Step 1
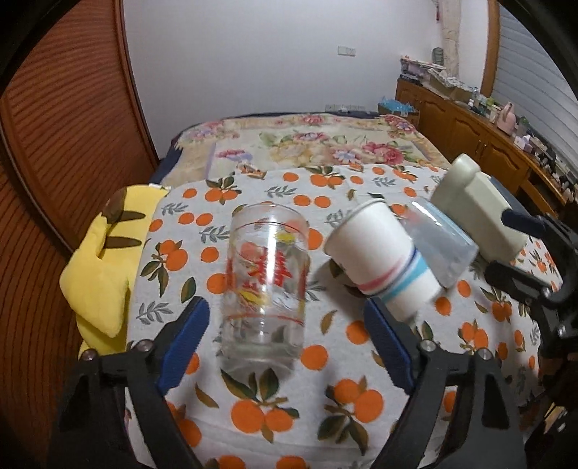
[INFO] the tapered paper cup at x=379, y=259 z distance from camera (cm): 14.7
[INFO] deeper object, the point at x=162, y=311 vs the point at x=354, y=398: point at x=162, y=311
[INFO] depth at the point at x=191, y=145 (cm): 90.4
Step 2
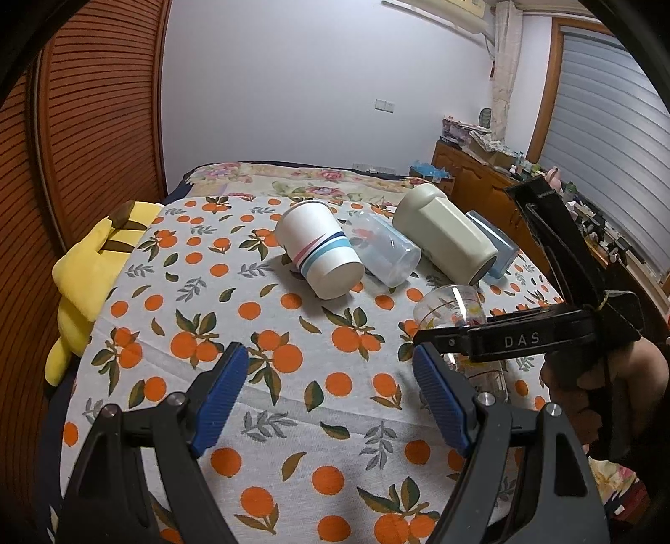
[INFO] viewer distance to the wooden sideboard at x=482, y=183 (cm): 160.4
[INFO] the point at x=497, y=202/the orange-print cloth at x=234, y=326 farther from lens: point at x=497, y=202
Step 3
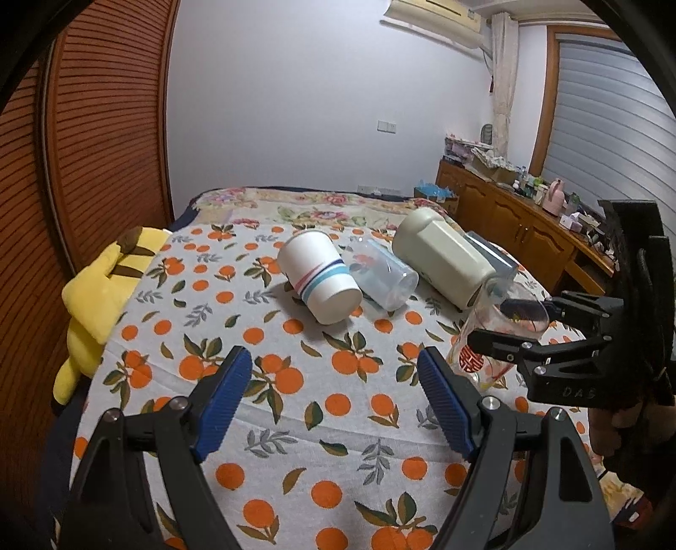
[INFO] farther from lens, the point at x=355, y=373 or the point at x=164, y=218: point at x=164, y=218
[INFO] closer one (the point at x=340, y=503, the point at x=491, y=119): point at x=340, y=503
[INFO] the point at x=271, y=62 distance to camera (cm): 142.6
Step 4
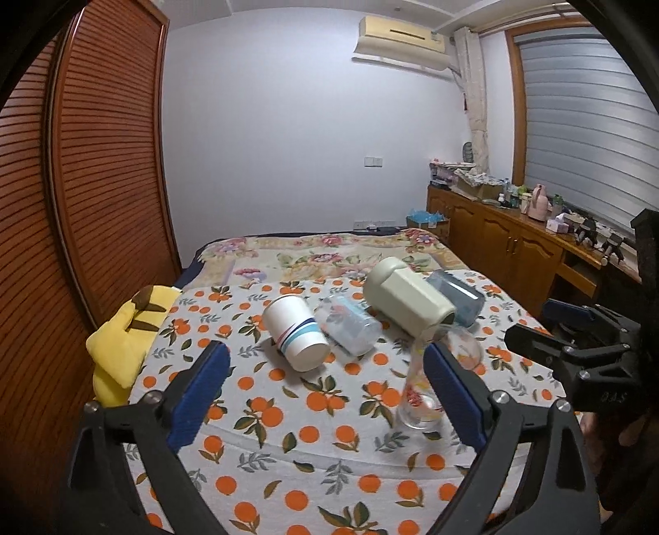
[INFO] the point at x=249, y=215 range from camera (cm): 215.4
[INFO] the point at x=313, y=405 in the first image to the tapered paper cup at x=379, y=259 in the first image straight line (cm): 11.7
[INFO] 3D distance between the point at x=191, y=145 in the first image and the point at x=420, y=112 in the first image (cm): 187.3
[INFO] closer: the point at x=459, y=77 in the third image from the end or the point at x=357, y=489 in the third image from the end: point at x=357, y=489 in the third image from the end
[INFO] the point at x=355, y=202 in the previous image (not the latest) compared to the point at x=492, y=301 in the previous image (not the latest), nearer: point at x=492, y=301 in the previous image (not the latest)
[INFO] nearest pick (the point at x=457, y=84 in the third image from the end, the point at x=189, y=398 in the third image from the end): point at x=189, y=398 in the third image from the end
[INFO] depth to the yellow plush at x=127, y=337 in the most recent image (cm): 41.5
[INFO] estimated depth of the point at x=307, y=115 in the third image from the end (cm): 181.1
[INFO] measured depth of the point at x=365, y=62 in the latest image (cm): 166.6
